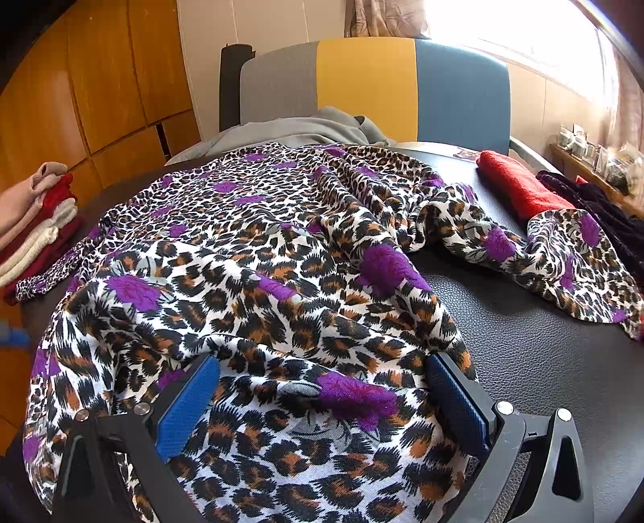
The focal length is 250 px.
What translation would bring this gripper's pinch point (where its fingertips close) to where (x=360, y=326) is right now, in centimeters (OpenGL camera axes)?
(1.9, 1.4, 1.5)

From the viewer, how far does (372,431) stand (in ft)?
0.291

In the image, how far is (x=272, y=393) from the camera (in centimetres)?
9.9

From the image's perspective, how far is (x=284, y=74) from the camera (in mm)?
749

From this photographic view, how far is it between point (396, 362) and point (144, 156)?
1.472 m

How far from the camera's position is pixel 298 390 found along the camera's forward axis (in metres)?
0.097

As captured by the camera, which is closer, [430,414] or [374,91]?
[430,414]

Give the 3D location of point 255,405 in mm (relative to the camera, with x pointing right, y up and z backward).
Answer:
(-29, -57, -100)

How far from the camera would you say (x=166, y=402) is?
6.8cm

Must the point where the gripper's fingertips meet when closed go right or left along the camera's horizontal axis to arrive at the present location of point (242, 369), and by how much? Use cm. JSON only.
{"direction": "left", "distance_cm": 3.7}

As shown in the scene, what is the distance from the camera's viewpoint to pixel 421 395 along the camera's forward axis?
9.4cm

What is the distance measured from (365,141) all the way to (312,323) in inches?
30.11

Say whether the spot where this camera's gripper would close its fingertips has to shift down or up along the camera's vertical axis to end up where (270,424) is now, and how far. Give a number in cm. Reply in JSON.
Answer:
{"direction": "down", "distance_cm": 2.8}

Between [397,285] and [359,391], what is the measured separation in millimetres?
60

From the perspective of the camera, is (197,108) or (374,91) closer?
(374,91)

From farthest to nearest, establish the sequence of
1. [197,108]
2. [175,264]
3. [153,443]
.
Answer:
[197,108], [175,264], [153,443]

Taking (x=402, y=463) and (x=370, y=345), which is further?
(x=370, y=345)

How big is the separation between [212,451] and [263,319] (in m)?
0.073

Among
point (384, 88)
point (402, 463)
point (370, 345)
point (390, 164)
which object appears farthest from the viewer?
point (384, 88)

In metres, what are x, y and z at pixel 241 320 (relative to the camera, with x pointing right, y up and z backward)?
(-0.042, -0.023, -0.130)

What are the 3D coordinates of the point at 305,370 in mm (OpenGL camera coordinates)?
(-6, -39, -102)

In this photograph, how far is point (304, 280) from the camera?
0.155m

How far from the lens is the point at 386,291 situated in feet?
0.440

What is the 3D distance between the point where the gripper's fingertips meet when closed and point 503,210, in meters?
0.239

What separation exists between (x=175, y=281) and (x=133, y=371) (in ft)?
0.211

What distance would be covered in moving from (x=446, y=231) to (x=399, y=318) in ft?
0.277

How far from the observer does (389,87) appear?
2.141 ft
